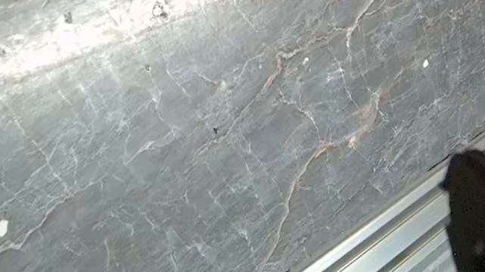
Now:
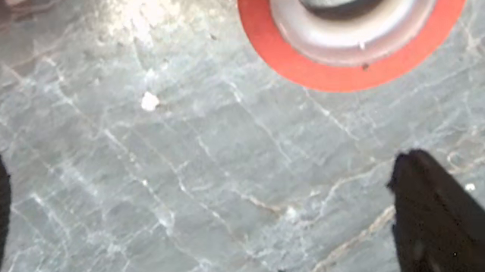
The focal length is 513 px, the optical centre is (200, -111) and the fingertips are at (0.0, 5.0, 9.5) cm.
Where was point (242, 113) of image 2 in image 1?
[203, 17]
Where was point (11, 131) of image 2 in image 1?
[74, 36]
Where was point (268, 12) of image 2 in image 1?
out of view
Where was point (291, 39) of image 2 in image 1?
out of view
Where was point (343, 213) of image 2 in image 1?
[248, 82]
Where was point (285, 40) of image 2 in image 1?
out of view
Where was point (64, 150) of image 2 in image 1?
[104, 49]
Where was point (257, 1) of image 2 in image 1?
out of view
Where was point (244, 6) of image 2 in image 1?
out of view
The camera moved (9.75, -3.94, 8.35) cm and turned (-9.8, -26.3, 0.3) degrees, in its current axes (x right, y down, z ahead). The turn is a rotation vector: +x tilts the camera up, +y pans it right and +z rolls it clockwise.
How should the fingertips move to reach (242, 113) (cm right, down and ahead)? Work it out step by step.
In image 1: (203, 17)
Lens distortion: small
With the camera's turn undone = (203, 17) rotated by (9.8, 26.3, -0.3) degrees = (454, -66)
Parallax in x = 454 - 242 = 212 px
Pixels from centre = 454 - 200 = 254 px
Depth = (focal length × move right - pixels from centre × move ahead) / parallax = (513 × 9.75 - 254 × 8.35) / 212 = (5001.75 - 2120.9) / 212 = 2880.85 / 212 = 13.6 cm
Right of the camera ≈ 1.1 cm
Down from the camera ≈ 5.6 cm
Offset = (right, down, depth) - fingertips = (1.1, 5.6, 13.6) - (0.0, 5.0, 9.5) = (1.1, 0.6, 4.1) cm
Between the fingers? no
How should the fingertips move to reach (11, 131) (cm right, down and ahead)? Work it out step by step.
In image 1: (74, 36)
Lens distortion: small
With the camera's turn undone = (74, 36) rotated by (9.8, 26.3, -0.3) degrees = (315, -57)
Parallax in x = 315 - 11 = 304 px
Pixels from centre = 315 - 200 = 115 px
Depth = (focal length × move right - pixels from centre × move ahead) / parallax = (513 × 9.75 - 115 × 8.35) / 304 = (5001.75 - 960.25) / 304 = 4041.5 / 304 = 13.3 cm
Right of the camera ≈ -4.9 cm
Down from the camera ≈ 5.9 cm
Offset = (right, down, depth) - fingertips = (-4.9, 5.9, 13.3) - (0.0, 5.0, 9.5) = (-4.9, 0.9, 3.8) cm
Between the fingers? no
